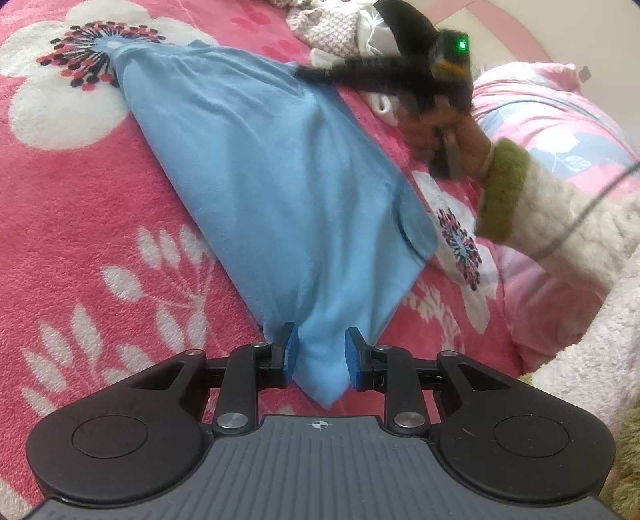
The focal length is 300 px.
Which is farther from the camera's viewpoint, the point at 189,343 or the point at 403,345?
the point at 403,345

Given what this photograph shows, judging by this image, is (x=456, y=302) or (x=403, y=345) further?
(x=456, y=302)

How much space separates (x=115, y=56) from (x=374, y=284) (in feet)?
0.882

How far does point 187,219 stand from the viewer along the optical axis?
0.499ft

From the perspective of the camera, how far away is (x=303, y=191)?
19.6 cm

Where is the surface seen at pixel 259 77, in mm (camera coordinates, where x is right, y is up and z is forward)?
(-59, 167, 234)

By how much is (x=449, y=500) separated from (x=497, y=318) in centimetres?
47.7

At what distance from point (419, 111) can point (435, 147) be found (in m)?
0.044

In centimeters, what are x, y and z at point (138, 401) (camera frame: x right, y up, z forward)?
(-4.8, -3.6, 6.1)

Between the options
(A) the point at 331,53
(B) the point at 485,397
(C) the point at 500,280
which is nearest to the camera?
(B) the point at 485,397

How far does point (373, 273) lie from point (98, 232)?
6.74 inches

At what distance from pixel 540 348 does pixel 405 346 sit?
32.5cm

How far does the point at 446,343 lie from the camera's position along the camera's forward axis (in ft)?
0.967

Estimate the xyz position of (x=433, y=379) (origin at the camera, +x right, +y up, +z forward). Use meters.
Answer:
(0.036, -0.039, 0.089)

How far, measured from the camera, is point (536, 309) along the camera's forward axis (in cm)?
39.5

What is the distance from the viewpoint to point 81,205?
112 mm

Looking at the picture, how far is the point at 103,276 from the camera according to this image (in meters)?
0.110

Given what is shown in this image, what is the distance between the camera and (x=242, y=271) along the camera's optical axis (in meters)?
0.153

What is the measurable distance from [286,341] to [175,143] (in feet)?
0.429

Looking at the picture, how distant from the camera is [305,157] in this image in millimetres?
211

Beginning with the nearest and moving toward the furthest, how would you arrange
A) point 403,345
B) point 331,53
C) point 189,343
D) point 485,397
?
point 485,397, point 189,343, point 403,345, point 331,53

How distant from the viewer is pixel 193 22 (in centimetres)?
24.5

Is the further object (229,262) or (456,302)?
(456,302)
